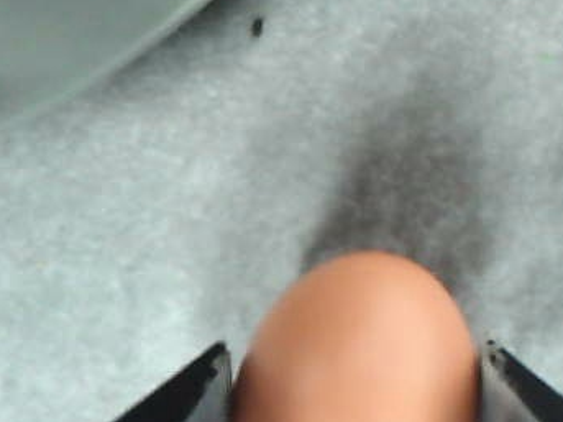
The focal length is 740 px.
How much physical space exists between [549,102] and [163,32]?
0.073 m

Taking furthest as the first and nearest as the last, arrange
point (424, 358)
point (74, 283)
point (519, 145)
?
point (74, 283) > point (519, 145) > point (424, 358)

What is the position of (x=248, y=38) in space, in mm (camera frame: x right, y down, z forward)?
(-6, -34, 150)

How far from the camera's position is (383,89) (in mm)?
146

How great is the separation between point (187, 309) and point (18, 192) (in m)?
0.043

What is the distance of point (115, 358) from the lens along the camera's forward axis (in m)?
0.161

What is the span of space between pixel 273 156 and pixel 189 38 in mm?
29

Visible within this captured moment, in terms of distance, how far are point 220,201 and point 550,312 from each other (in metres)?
0.070

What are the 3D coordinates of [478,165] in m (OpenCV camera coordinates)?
(0.039, -0.009, 0.143)

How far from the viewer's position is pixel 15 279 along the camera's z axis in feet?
0.538

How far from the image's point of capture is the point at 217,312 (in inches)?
6.14

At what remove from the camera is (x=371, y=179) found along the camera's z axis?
0.147 metres

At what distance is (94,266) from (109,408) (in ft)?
0.100

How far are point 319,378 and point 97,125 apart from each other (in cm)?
7.6

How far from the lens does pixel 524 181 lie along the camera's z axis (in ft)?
0.465

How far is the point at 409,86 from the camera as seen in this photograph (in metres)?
0.145

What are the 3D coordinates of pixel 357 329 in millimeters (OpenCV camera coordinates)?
(12, 18, 114)

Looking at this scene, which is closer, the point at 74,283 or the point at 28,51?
the point at 28,51

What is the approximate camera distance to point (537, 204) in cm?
14.1

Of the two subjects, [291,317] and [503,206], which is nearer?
[291,317]

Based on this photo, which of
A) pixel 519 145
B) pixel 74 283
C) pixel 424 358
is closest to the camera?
pixel 424 358

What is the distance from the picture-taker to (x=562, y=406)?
0.336 ft

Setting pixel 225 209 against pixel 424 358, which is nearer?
pixel 424 358
